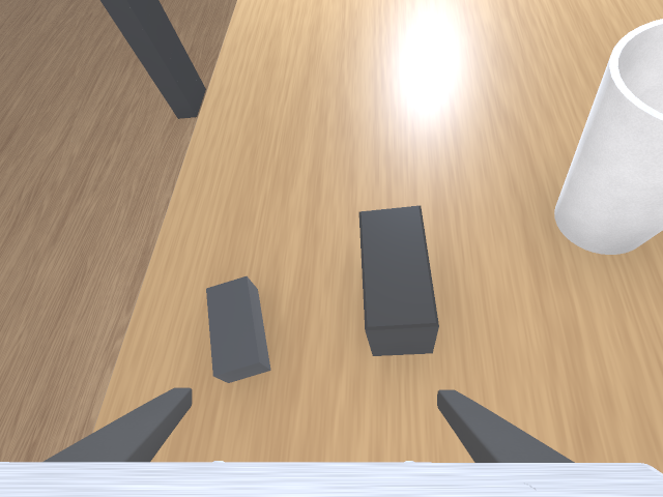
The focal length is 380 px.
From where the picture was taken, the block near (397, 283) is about 17.4 cm away.
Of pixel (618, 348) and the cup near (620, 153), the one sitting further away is pixel (618, 348).
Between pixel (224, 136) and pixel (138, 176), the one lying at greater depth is pixel (138, 176).
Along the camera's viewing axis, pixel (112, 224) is 133.3 cm out.
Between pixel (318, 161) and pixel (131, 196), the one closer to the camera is pixel (318, 161).
